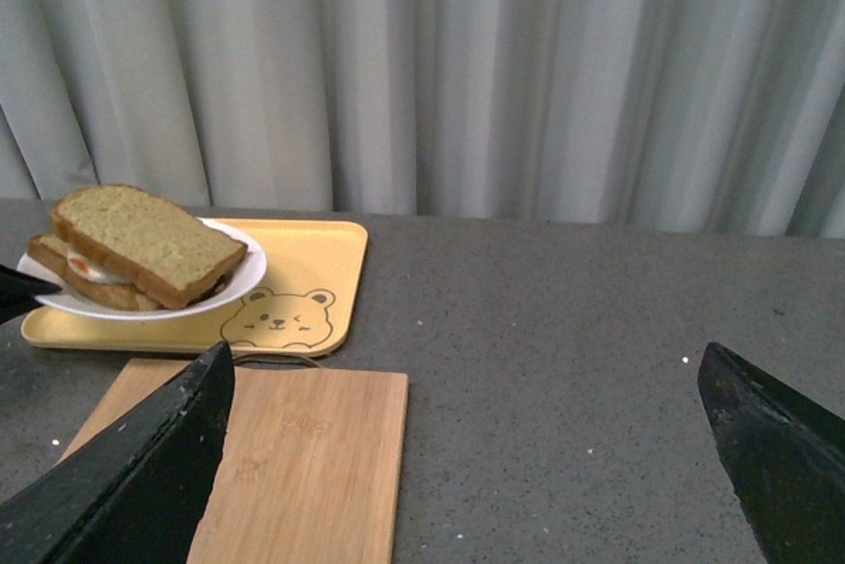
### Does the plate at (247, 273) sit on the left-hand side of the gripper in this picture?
yes

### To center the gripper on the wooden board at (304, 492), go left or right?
Left.

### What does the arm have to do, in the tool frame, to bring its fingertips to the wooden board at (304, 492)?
Move the gripper 7.7 centimetres to the left, 26.5 centimetres down and 15.8 centimetres forward.

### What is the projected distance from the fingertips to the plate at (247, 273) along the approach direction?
About 35.1 centimetres along the axis.

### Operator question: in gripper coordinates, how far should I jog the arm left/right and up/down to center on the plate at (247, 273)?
In the gripper frame, pointing the fingers straight at the plate at (247, 273) calls for a shift of 15.6 centimetres to the left and 22.3 centimetres down.

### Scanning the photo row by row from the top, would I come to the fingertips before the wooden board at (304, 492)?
Yes.

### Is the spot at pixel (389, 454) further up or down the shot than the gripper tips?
The spot at pixel (389, 454) is further down in the shot.

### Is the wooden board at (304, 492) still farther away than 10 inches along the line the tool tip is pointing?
no

